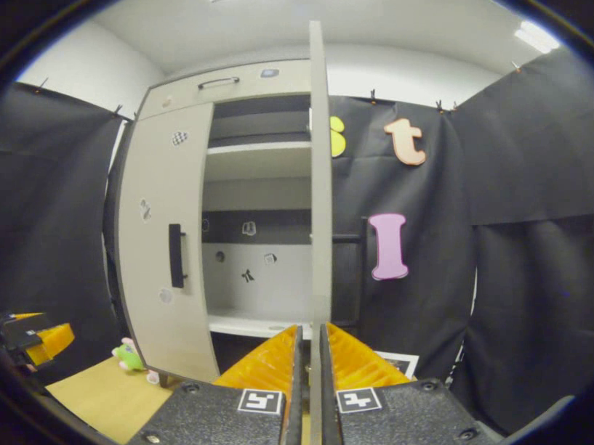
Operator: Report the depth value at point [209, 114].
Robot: Approximately 480 mm.
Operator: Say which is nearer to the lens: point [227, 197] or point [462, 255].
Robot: Point [227, 197].
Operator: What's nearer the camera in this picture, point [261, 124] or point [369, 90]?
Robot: Point [261, 124].
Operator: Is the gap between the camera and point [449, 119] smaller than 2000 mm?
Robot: Yes.
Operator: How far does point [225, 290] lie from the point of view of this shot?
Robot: Approximately 729 mm.
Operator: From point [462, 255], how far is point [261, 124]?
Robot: Approximately 1049 mm.
